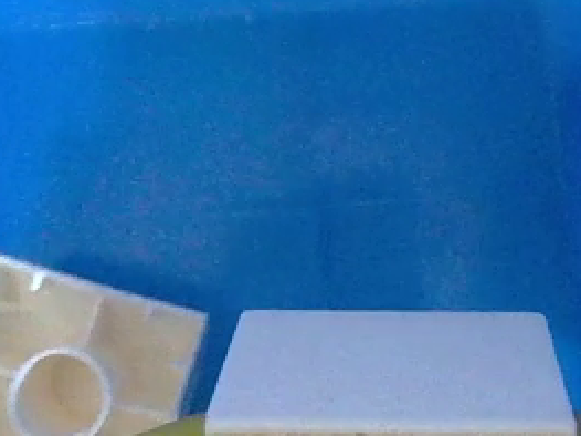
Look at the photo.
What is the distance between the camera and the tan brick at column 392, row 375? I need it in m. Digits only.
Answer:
0.081
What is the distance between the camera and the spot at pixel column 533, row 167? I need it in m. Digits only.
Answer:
0.143
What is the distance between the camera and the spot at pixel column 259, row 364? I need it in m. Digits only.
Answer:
0.084
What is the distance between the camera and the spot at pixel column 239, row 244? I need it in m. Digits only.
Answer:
0.146
